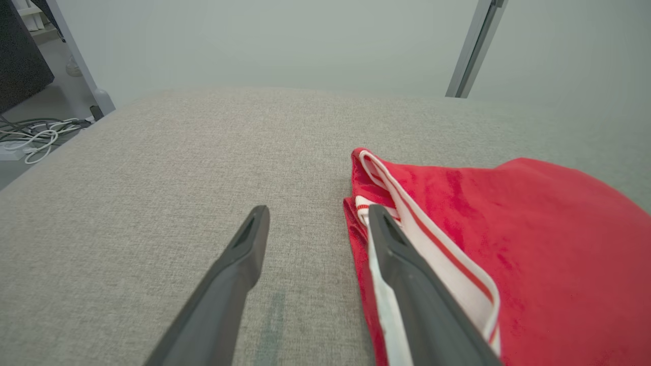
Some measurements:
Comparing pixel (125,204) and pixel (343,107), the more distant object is pixel (343,107).
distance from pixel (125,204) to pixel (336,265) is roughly 17.1 centimetres
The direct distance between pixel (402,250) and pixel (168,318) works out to 13.3 centimetres.
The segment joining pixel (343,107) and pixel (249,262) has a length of 29.1 centimetres.
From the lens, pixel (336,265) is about 15.7 centimetres away.
